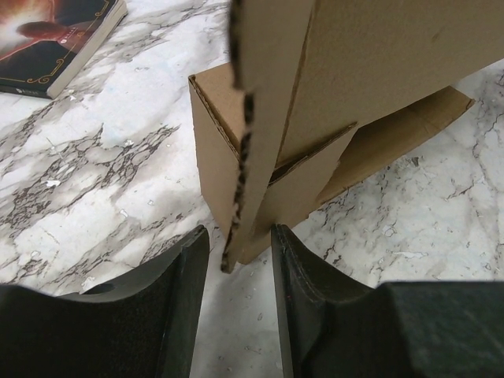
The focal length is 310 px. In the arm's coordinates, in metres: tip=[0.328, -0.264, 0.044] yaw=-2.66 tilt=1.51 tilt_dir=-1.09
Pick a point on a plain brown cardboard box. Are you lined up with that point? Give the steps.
Plain brown cardboard box: pixel (336, 67)
Going straight down, the gripper lands at: (240, 231)
Offset right in the picture ≈ 0.030 m
Offset up in the picture ≈ 0.003 m
Picture right, in the arm's axes = (cos(yaw), sin(yaw)) = (cos(-2.66), sin(-2.66)) = (-0.886, -0.463)
Picture up, in the arm's axes = (-sin(yaw), cos(yaw)) = (0.463, -0.886)
Move = offset right · picture right + offset up · picture up = 0.030 · (-0.886, -0.463) + 0.003 · (0.463, -0.886) = (-0.025, -0.017) m
New position = tip + move = (0.328, -0.264) + (-0.025, -0.017) = (0.303, -0.281) m
Length of the move = √((-0.025)² + (-0.017)²) = 0.030 m
Lined up (within 0.02 m)? 0.030 ≥ 0.02, so no
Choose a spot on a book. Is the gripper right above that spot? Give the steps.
Book: pixel (50, 37)
Going straight down, the gripper lands at: (240, 231)
Offset right in the picture ≈ -0.177 m
Offset up in the picture ≈ 0.208 m
Picture right, in the arm's axes = (cos(yaw), sin(yaw)) = (cos(-2.66), sin(-2.66)) = (-0.886, -0.463)
Picture up, in the arm's axes = (-sin(yaw), cos(yaw)) = (0.463, -0.886)
Move = offset right · picture right + offset up · picture up = -0.177 · (-0.886, -0.463) + 0.208 · (0.463, -0.886) = (0.253, -0.102) m
New position = tip + move = (0.328, -0.264) + (0.253, -0.102) = (0.581, -0.366) m
Length of the move = √(0.253² + (-0.102)²) = 0.273 m
Lined up (within 0.02 m)? 0.273 ≥ 0.02, so no
